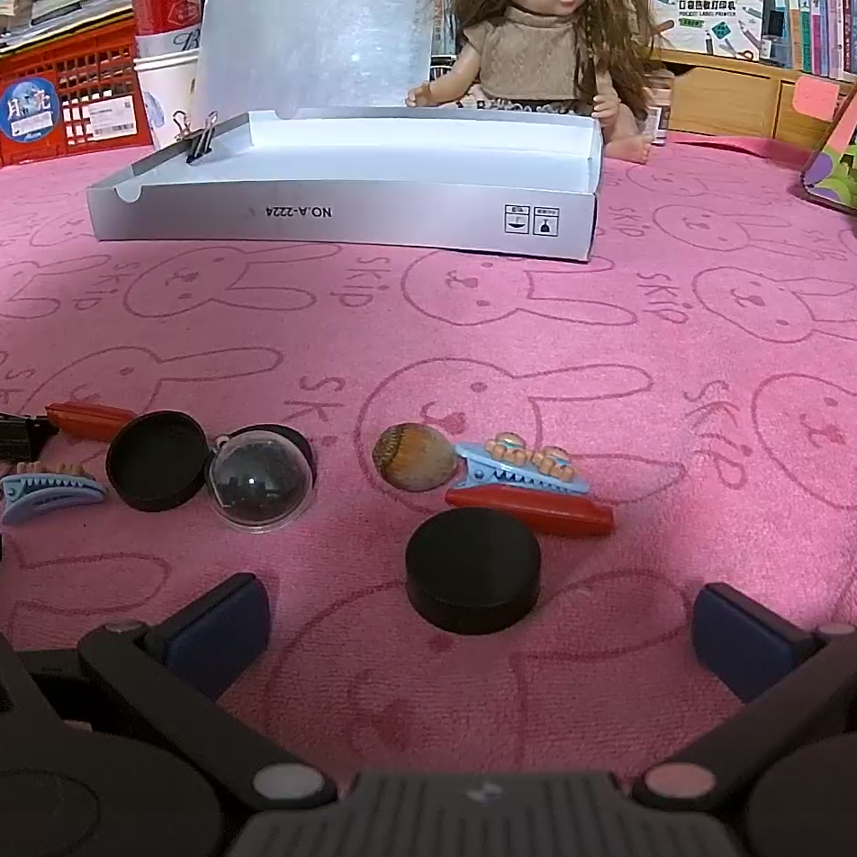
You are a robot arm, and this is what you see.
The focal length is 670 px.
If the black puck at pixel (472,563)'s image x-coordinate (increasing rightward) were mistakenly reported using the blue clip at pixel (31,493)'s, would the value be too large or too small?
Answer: too small
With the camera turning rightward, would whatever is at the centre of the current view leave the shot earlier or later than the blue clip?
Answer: later
